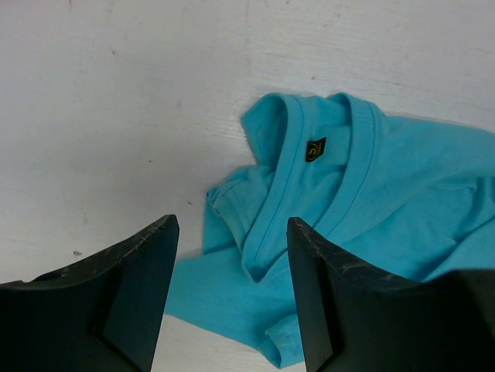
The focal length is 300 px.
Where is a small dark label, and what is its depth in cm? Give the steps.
Position in the image: (315, 149)
Endpoints: (313, 161), (317, 139)
Apparent span = √((317 − 313)² + (161 − 139)²) = 22 px
True span ≈ 1.6 cm
Distance from the camera = focal length × true span / apparent span = 300 × 1.6 / 22 = 21.8 cm
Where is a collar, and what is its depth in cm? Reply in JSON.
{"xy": [233, 233], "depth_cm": 23.5}
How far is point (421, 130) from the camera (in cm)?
24.1
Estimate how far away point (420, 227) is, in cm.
25.7
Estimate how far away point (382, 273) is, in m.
0.080
